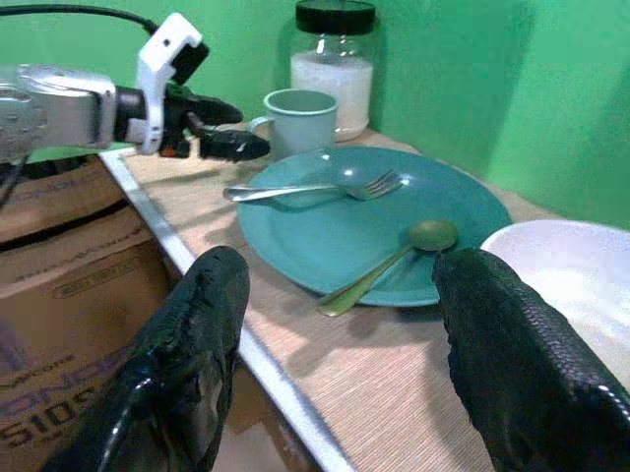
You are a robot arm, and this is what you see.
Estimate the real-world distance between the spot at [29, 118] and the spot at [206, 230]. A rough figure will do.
6 inches
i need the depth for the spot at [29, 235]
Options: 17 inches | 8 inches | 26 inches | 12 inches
26 inches
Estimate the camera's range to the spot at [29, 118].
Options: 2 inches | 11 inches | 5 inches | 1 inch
11 inches
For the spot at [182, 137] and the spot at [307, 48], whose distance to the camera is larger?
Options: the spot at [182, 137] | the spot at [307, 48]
the spot at [307, 48]
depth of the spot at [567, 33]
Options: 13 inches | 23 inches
13 inches
